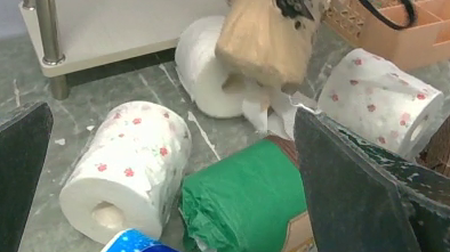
Operator: Tap the plain white roll at <122, 187> on its side nearest the green roll at <243, 204>. Does it scoot right or left as the camera sees it?
Robot: Left.
Operator: Approaching the green roll at <243, 204> to sweep it apart from the plain white roll at <122, 187>: come at it from the right or left, in camera terms?
Robot: Left.
